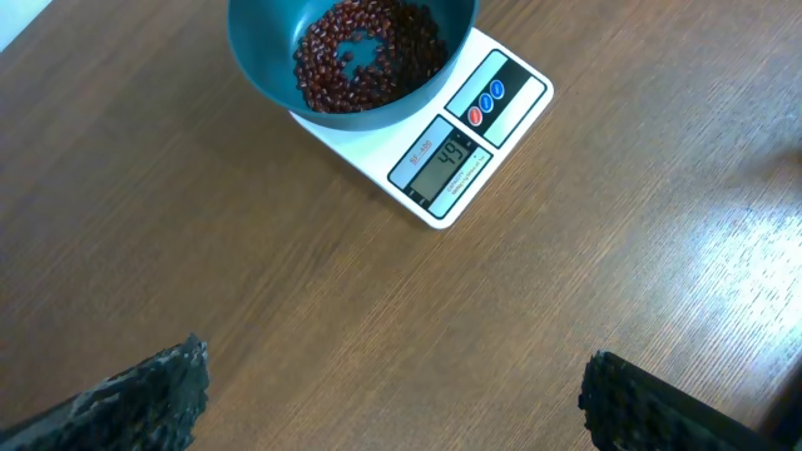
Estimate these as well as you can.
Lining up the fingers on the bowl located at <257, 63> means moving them 10.2 cm left and 5.0 cm up.
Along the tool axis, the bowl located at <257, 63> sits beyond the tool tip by 23.6 cm.
